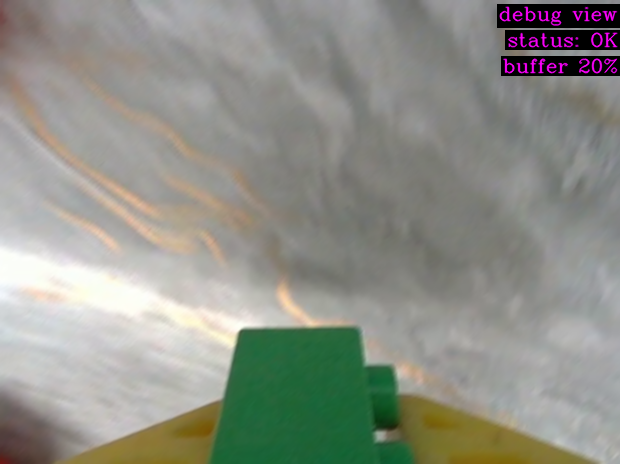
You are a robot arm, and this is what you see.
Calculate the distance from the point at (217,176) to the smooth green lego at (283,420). 6.8 centimeters.
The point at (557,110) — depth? 11.8 centimeters.
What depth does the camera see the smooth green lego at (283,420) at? 6.9 centimeters.
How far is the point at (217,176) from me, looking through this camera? 12.5 centimeters.
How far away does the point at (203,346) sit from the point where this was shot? 13.7 centimeters.
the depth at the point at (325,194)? 12.5 centimeters.
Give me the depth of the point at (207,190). 12.6 centimeters.
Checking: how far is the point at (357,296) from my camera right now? 13.1 centimeters.
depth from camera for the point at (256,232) 12.8 centimeters.
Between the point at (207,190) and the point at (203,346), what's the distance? 3.9 centimeters.
